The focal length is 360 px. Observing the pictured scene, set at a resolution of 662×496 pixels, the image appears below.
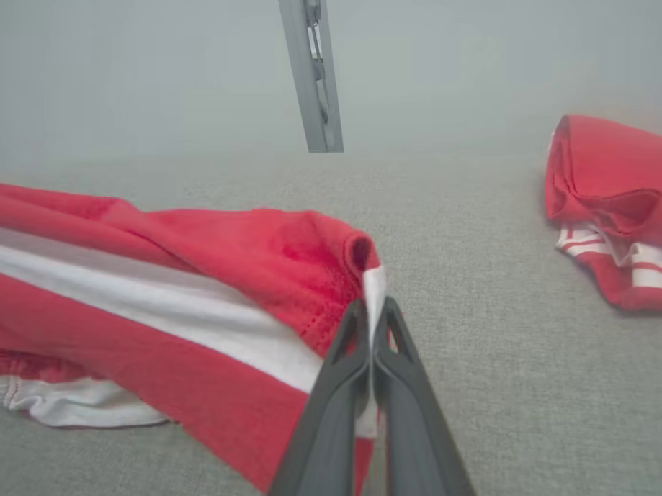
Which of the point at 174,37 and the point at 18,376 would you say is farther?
the point at 174,37

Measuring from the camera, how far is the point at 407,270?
225mm

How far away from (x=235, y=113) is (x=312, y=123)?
0.155 meters

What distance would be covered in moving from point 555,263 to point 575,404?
0.099 metres

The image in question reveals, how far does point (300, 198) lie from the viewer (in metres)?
0.330

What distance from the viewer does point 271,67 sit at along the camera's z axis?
0.673m

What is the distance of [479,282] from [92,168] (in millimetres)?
530

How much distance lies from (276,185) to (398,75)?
393 mm

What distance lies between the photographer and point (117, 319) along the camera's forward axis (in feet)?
0.464

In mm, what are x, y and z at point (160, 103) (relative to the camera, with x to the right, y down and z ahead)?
(-342, -291, 771)

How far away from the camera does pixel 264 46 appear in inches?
25.78

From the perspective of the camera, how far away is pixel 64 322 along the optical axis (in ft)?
0.470

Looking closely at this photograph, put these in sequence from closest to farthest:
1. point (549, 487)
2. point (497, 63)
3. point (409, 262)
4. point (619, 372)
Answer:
point (549, 487), point (619, 372), point (409, 262), point (497, 63)

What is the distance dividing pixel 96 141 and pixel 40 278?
86.9 cm

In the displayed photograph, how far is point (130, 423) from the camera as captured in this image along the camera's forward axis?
0.562ft

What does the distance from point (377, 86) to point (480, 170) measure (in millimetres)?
377

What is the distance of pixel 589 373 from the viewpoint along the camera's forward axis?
0.494ft

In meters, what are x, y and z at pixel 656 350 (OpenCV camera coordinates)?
(0.162, 0.051, 0.154)

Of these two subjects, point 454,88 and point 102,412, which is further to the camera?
point 454,88

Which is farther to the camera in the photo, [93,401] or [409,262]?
[409,262]

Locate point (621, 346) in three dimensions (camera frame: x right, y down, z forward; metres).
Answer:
(0.146, 0.049, 0.159)

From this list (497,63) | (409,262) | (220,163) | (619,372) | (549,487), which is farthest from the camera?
(497,63)

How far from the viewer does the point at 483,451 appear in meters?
0.134
